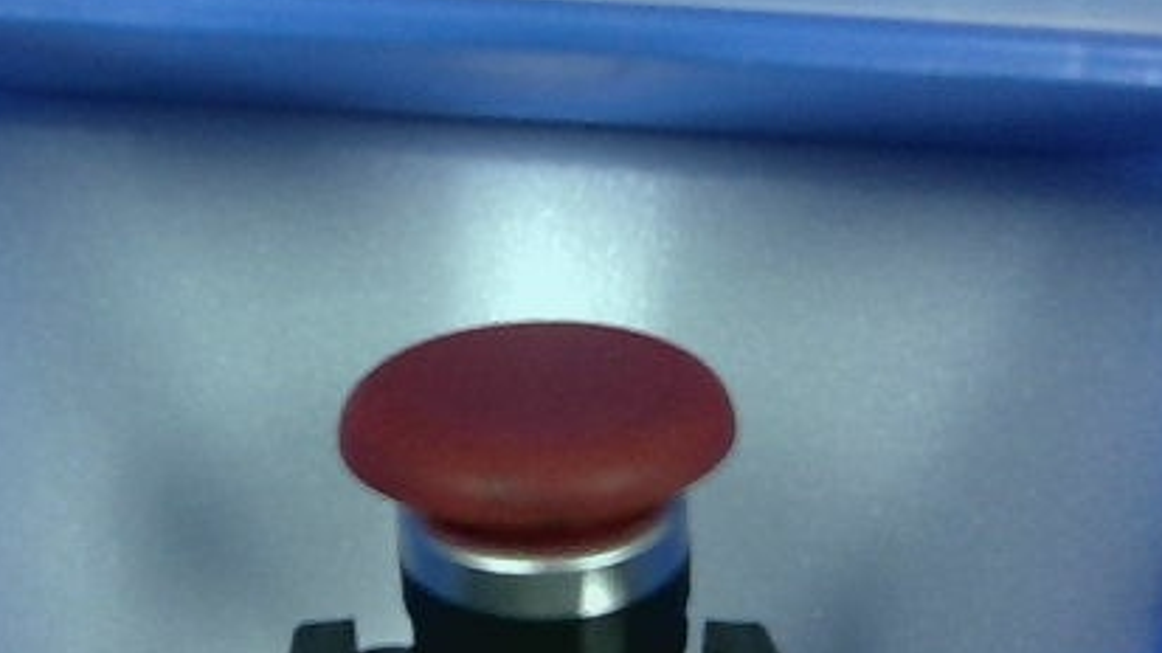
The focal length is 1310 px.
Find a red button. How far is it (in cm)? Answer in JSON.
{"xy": [524, 434], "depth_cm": 13.1}
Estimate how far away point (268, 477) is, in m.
0.184
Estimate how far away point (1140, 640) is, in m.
0.187
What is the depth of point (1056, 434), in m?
0.178
